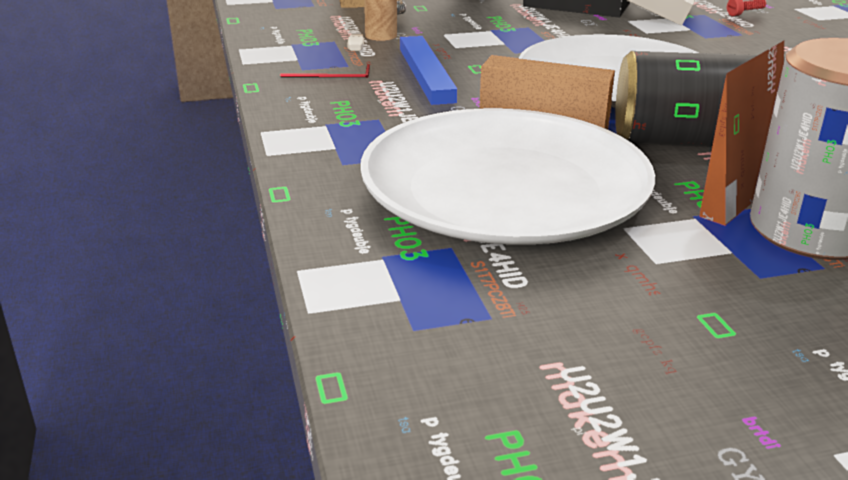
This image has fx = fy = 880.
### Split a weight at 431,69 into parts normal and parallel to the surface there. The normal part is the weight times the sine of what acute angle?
Around 90°

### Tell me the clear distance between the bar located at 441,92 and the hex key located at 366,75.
Around 3cm

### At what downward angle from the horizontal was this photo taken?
Around 30°

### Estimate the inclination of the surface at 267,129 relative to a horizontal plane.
Around 0°

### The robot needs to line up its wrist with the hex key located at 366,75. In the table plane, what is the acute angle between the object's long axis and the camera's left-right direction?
Around 1°

